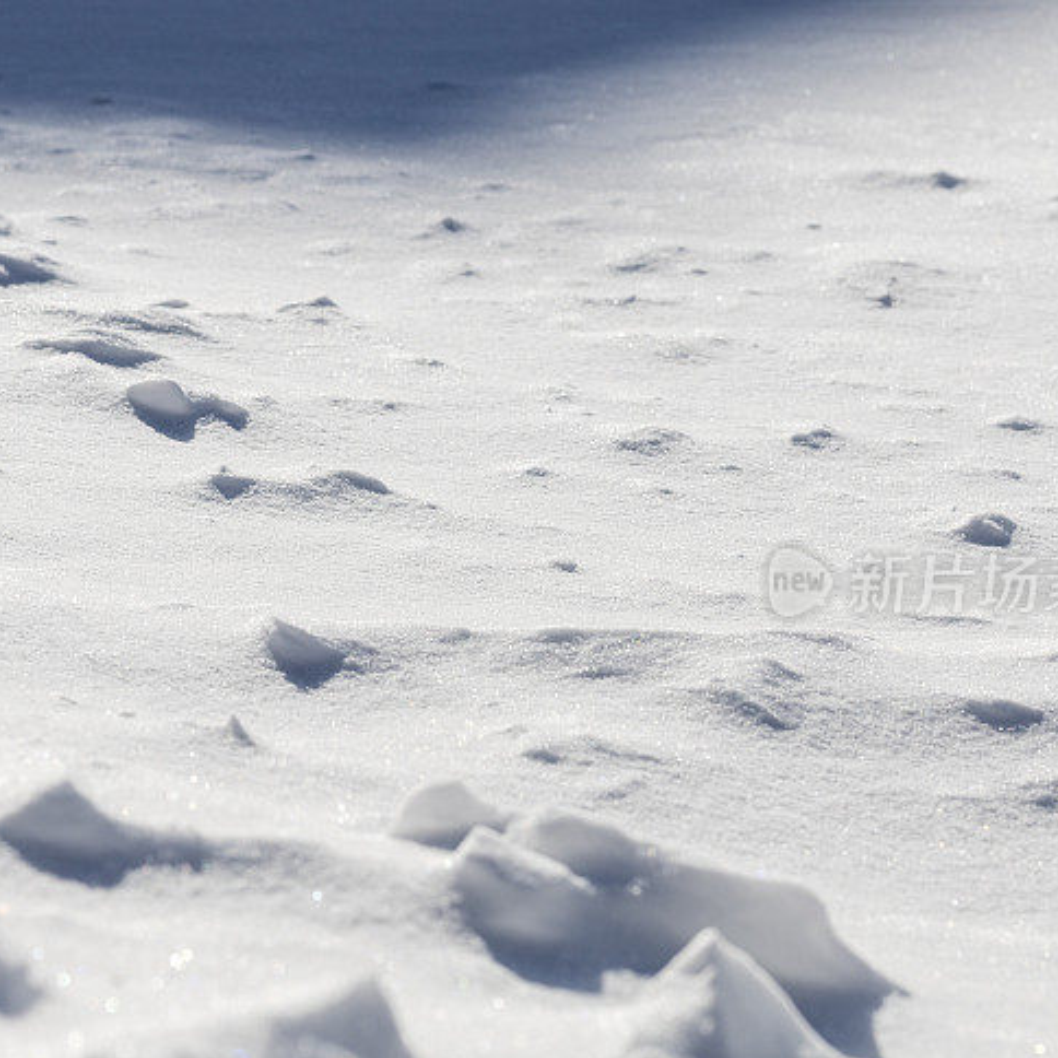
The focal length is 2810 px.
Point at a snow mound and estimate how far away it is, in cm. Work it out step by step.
Pixel: (652, 917)
Edges: (451, 864), (892, 986)
Size in the image = sqrt((892 - 451)**2 + (986 - 864)**2) = 458 px
Actual size ~ 23.0 cm
Depth = focal length * actual size / size in the image = 2810 * 23.0 / 458 = 141.1 cm
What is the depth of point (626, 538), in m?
2.09
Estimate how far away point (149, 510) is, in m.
2.05
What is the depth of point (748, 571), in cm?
202.8
